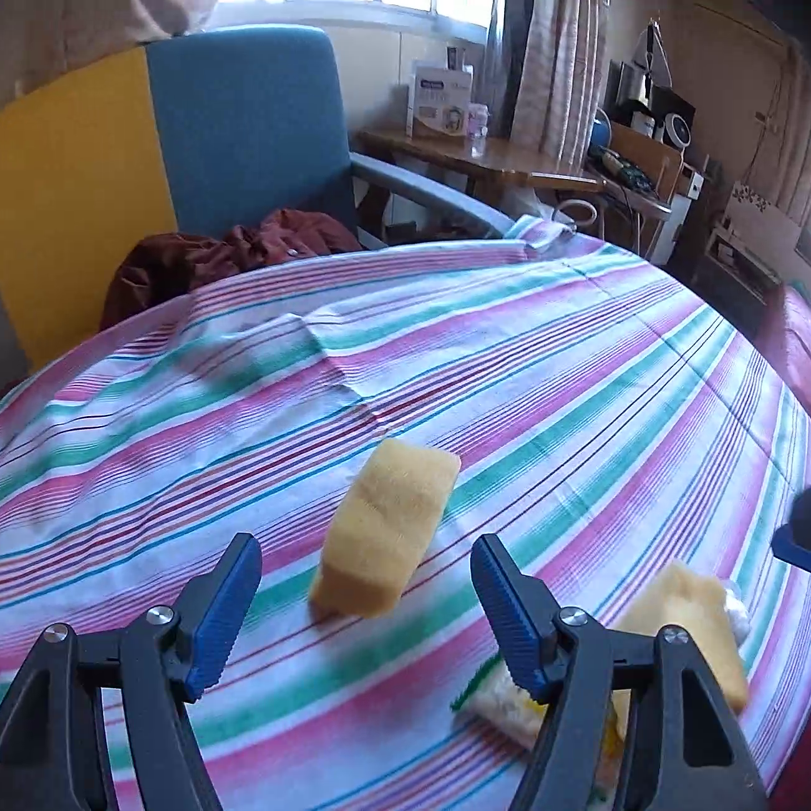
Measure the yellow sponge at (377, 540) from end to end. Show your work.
Physical size ≈ 7.4 cm
Edges: (345, 614), (418, 446)
Size in the image = √((418 − 345)² + (614 − 446)²) = 183 px
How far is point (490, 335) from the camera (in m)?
0.286
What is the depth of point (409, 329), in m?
0.281
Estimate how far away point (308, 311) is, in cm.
27.9
